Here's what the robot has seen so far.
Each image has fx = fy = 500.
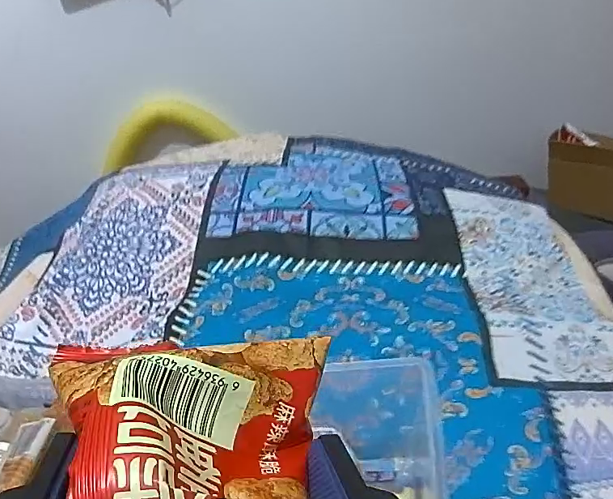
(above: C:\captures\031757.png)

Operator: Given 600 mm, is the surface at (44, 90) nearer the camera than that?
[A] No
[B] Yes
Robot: [A]
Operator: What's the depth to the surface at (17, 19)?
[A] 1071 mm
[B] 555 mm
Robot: [A]
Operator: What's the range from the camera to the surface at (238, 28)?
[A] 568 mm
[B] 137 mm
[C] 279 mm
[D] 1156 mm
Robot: [D]
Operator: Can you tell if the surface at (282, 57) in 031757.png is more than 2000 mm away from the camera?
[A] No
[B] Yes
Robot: [A]
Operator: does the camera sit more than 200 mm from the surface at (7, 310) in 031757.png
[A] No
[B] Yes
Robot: [B]
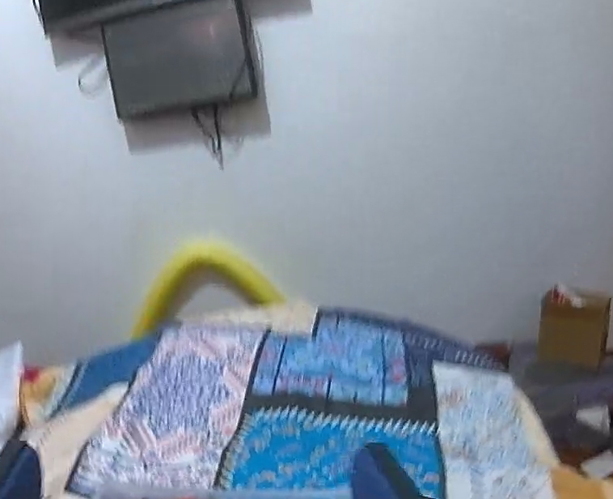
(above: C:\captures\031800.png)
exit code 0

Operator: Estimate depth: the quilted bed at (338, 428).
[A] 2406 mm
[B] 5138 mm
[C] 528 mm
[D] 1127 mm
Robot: [C]
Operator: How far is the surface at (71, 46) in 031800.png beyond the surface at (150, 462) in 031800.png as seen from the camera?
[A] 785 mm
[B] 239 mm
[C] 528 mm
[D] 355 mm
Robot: [A]
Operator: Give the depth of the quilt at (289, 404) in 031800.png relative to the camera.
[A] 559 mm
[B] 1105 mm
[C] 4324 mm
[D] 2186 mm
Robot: [A]
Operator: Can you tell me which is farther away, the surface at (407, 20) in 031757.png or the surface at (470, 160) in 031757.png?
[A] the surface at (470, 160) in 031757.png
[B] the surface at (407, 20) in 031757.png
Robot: [A]
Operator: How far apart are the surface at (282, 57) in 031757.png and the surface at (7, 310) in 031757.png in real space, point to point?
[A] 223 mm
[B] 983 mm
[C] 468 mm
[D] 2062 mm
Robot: [B]
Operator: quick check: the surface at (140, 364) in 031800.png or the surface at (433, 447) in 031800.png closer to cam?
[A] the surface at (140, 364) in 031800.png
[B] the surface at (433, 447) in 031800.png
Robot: [B]
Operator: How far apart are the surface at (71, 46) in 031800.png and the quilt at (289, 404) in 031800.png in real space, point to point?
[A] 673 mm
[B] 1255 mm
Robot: [B]
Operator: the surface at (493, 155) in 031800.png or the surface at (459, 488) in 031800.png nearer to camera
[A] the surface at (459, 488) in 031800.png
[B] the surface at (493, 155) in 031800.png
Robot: [A]
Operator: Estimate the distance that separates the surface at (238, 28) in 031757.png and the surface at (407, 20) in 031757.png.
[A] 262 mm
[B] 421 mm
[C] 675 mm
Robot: [B]
